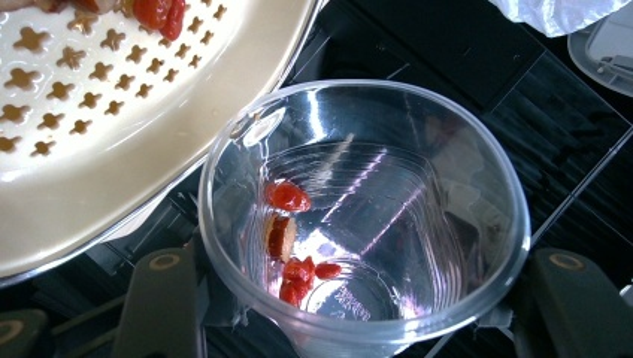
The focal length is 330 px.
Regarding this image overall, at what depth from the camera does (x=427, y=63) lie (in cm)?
155.3

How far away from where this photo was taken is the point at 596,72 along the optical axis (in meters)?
0.258

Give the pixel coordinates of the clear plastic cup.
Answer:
(366, 217)

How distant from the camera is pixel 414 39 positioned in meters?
1.524
